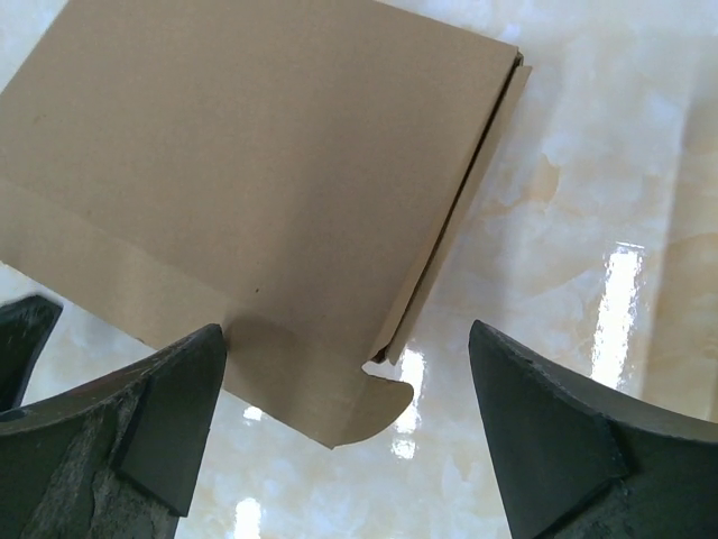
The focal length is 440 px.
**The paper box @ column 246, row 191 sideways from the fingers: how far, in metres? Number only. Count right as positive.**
-0.038

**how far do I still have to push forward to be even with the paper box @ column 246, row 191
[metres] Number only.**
0.048

